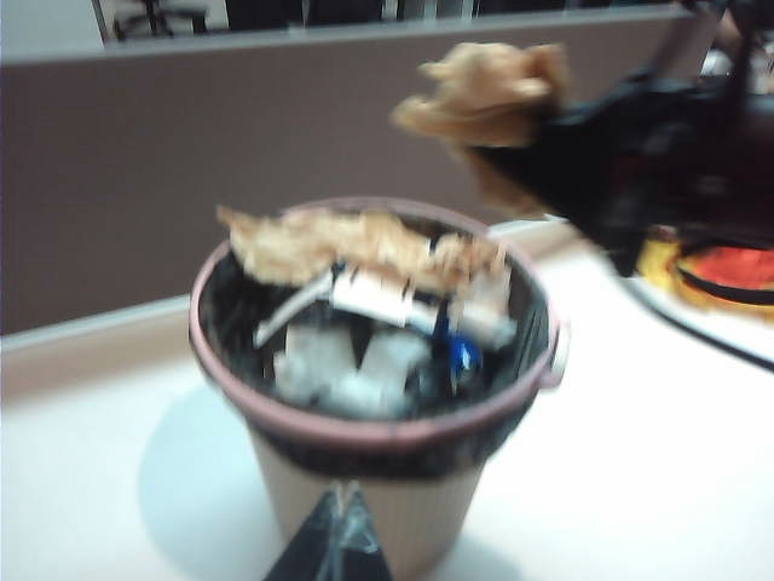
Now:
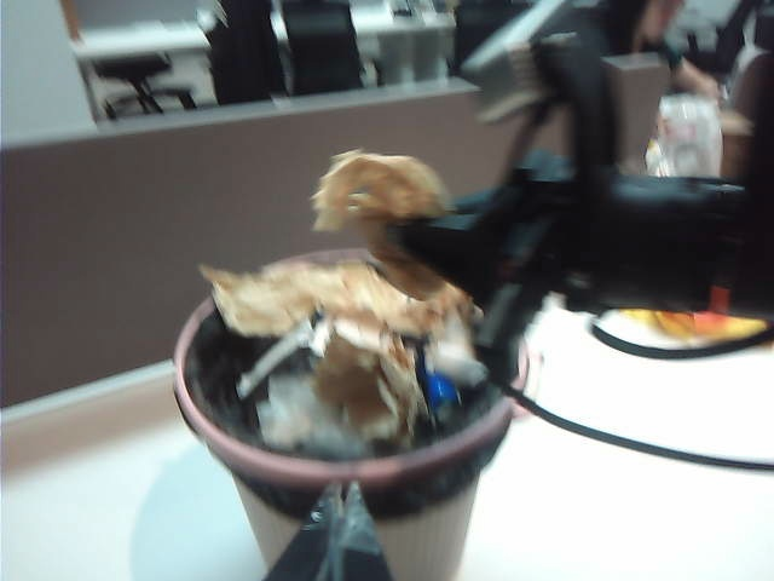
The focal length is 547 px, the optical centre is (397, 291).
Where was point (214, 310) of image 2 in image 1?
[229, 254]
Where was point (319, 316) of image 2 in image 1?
[340, 267]
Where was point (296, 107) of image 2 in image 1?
[316, 36]
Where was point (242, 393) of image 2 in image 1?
[258, 343]
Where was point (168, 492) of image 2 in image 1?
[175, 430]
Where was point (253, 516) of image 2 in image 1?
[265, 468]
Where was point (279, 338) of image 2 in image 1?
[298, 288]
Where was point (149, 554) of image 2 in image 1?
[155, 491]
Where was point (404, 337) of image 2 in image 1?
[428, 294]
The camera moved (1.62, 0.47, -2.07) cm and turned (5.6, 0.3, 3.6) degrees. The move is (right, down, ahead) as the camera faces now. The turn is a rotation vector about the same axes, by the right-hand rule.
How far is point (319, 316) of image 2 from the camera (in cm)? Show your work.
Same point in image 1: (340, 267)
Lens distortion: small
Without the rotation = (340, 267) rotated by (-5.6, -0.3, -3.6) degrees = (337, 324)
Shift in x = 337 − 319 = 18 px
Pixels from centre = 337 − 397 = -60 px
Depth = (focal length × move right − pixels from centre × move ahead) ÷ shift = (547 × 1.62 − (-60) × (-2.07)) ÷ 18 = (886.14 − 124.2) ÷ 18 = 761.94 ÷ 18 = 42.3 cm
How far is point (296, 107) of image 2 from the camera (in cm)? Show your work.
Same point in image 1: (316, 36)
Lens distortion: small
Without the rotation = (316, 36) rotated by (-5.6, -0.3, -3.6) degrees = (303, 104)
Shift in x = 303 − 296 = 7 px, too small to triangulate
Depth by eye ≈ 65.3 cm
